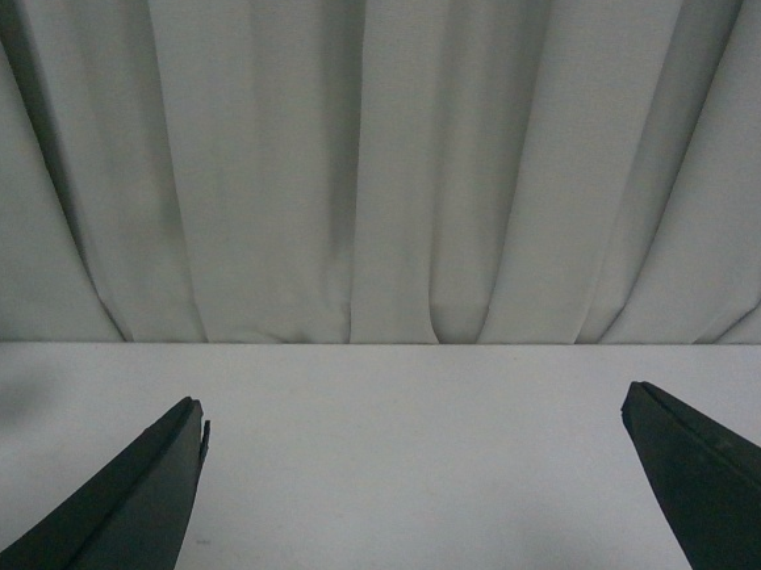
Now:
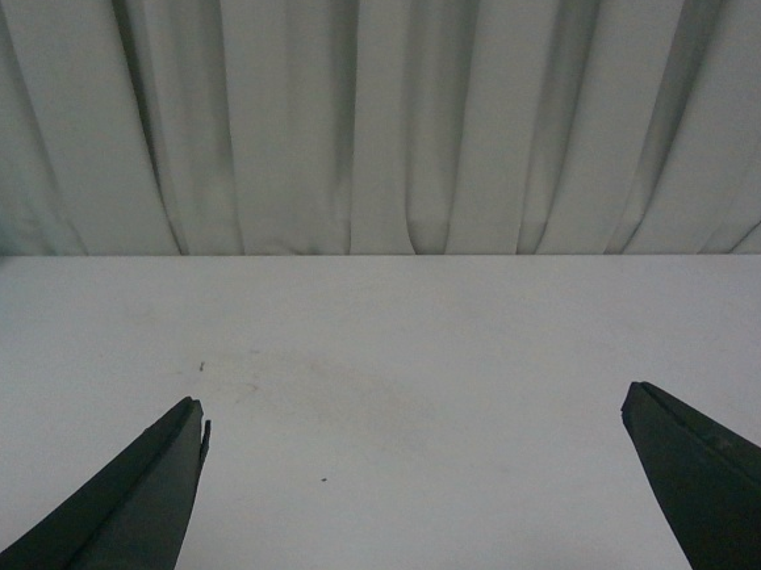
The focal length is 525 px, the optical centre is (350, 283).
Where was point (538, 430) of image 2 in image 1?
[537, 428]
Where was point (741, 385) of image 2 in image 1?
[742, 383]
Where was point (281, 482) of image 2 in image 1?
[280, 481]
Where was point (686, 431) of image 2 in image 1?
on the gripper
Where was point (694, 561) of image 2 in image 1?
on the gripper
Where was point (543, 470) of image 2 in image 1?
[542, 469]
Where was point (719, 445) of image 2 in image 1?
on the gripper
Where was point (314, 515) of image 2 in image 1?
[313, 513]
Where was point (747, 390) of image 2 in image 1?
[747, 389]
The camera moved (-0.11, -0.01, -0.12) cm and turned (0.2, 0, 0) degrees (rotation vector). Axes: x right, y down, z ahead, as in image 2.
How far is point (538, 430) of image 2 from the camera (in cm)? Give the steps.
Match in image 1: (537, 428)
Lens distortion: small
Without the rotation = (537, 428) rotated by (-0.2, 0, 0) degrees = (537, 430)
Shift in x = 537 - 538 = -1 px, too small to triangulate
Depth by eye ~ 42.2 cm
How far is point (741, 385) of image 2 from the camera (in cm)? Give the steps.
Match in image 1: (742, 383)
Lens distortion: small
Without the rotation = (742, 383) rotated by (-0.2, 0, 0) degrees = (742, 385)
Shift in x = 742 - 741 = 1 px, too small to triangulate
Depth by eye ~ 46.6 cm
